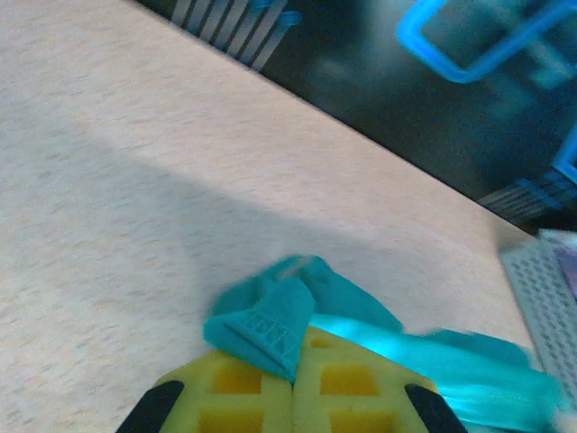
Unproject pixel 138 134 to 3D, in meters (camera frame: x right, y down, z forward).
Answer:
(-0.145, -0.078, 0.337)

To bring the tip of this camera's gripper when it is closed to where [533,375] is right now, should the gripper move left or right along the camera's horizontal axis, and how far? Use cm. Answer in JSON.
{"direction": "right", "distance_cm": 13.6}

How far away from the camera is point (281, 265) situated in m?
0.364

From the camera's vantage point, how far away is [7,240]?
0.247 meters

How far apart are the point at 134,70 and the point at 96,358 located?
280 millimetres

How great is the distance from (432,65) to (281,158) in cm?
22.8

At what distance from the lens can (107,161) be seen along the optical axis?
310 mm

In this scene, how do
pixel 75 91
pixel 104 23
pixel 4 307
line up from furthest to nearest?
pixel 104 23
pixel 75 91
pixel 4 307

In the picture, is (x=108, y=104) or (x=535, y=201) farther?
(x=535, y=201)

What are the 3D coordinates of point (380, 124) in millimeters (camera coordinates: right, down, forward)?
(140, -139, 535)

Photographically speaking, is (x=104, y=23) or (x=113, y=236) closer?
(x=113, y=236)

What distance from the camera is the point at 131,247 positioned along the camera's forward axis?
292 millimetres

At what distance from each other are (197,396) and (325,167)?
0.426m

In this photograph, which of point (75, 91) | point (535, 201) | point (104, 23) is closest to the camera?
point (75, 91)

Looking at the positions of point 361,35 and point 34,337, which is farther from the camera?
point 361,35

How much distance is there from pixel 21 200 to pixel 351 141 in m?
0.410

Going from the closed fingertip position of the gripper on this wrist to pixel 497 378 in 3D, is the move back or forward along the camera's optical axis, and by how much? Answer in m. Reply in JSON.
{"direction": "forward", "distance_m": 0.095}

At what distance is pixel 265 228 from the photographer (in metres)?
0.376

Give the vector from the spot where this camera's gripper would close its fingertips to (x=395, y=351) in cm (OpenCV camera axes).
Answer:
(5.5, 3.7, 9.0)

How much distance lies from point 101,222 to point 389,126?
422 millimetres

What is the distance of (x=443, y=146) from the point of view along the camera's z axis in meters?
0.562

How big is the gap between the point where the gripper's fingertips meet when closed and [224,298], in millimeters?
233

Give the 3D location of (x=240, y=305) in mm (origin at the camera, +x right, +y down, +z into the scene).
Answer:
(-42, 78, 306)

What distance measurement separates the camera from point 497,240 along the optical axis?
66.2 cm

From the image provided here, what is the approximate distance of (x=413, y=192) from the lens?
56.6 cm

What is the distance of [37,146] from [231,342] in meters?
0.295

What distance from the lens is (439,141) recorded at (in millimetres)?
552
